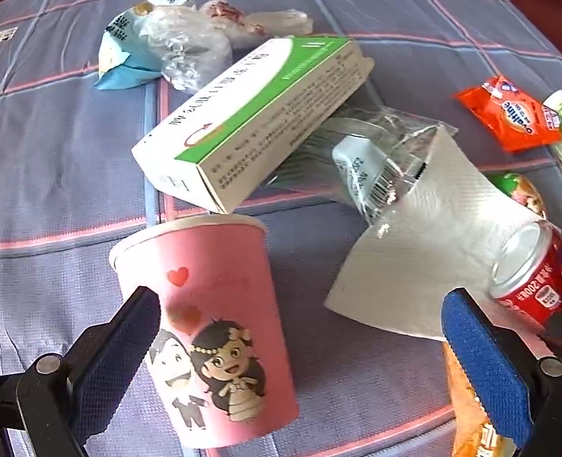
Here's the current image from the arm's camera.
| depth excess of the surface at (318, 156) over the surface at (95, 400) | 0.125 m |
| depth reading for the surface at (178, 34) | 0.221 m |
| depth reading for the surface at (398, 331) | 0.174 m |
